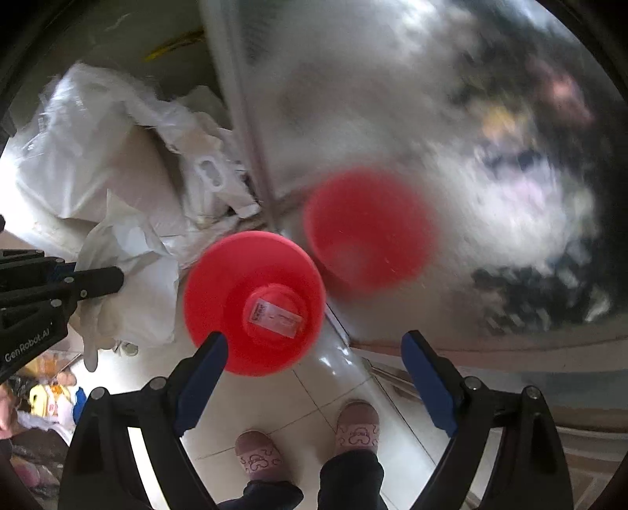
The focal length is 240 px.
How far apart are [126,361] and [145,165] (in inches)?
21.35

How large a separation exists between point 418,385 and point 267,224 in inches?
18.26

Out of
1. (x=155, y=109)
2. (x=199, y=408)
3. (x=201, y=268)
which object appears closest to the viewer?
(x=199, y=408)

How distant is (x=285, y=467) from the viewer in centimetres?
42.0

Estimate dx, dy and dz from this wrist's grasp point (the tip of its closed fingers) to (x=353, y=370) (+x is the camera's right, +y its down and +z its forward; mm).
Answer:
(89, 202, 395)

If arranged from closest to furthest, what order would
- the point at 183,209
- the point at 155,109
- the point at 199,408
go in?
the point at 199,408 < the point at 155,109 < the point at 183,209

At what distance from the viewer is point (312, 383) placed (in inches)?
20.22

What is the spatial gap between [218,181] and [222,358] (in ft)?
1.171

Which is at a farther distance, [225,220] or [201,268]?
[225,220]

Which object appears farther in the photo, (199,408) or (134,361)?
(134,361)

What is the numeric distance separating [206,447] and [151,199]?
1.977 feet

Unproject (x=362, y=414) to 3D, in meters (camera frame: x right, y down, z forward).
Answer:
(0.102, 0.316, 0.443)

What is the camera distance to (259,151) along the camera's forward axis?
0.906 feet

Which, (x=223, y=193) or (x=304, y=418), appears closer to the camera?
(x=223, y=193)

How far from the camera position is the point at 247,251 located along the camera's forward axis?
38.8 cm

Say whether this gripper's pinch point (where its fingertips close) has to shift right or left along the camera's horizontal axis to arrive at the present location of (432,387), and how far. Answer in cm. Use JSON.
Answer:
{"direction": "right", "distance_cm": 4.2}

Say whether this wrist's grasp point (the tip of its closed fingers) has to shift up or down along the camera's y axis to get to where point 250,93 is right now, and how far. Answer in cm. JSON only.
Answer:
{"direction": "up", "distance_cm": 21.0}

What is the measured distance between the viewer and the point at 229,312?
466mm

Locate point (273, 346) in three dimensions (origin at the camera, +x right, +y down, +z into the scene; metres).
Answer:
(-0.090, 0.168, 0.495)

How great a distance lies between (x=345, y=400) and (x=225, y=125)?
597 millimetres

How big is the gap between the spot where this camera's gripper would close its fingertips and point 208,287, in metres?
0.302

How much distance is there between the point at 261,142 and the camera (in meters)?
0.251

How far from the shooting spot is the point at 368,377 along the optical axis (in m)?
0.519

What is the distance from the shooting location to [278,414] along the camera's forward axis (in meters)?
0.489

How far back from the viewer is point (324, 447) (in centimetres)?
46.7

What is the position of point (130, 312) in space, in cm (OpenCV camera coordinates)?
(-11.6, 2.7, 11.5)

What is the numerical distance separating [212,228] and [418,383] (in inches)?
18.30
